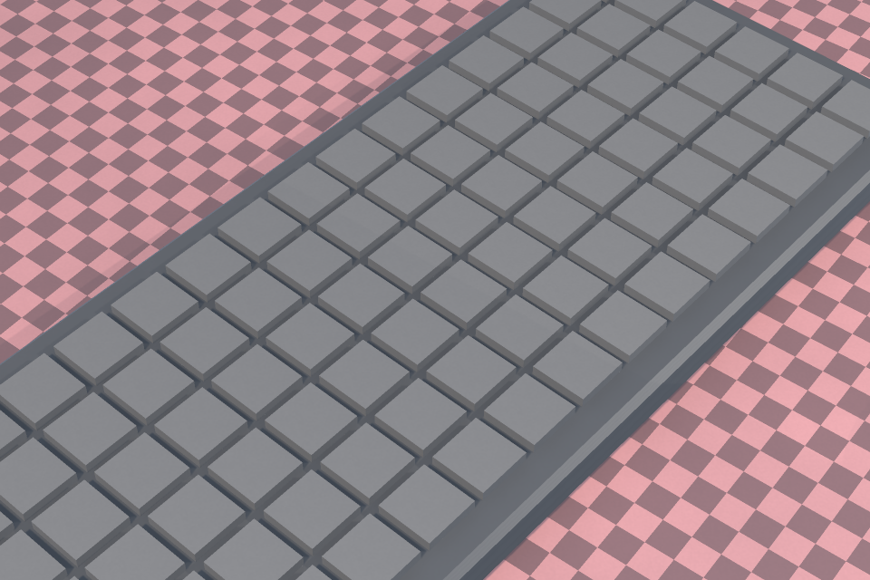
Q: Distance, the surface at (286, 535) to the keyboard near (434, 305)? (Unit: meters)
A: 0.079
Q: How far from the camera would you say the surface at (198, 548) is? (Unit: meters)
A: 0.382
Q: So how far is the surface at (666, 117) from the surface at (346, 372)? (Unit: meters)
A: 0.131
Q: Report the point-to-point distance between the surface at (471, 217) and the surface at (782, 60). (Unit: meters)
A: 0.119
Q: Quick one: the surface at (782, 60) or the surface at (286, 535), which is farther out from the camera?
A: surface at (782, 60)
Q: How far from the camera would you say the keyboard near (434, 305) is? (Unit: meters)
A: 0.436
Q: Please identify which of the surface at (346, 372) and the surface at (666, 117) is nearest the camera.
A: surface at (346, 372)
